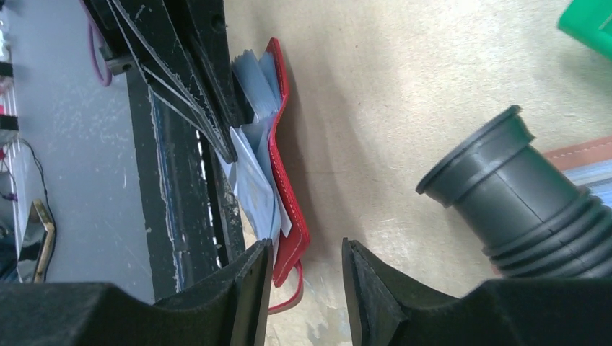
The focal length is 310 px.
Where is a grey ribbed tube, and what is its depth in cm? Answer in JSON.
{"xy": [504, 209], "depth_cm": 11.6}
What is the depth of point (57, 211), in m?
0.50
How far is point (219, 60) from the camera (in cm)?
17.4
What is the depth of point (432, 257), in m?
0.19
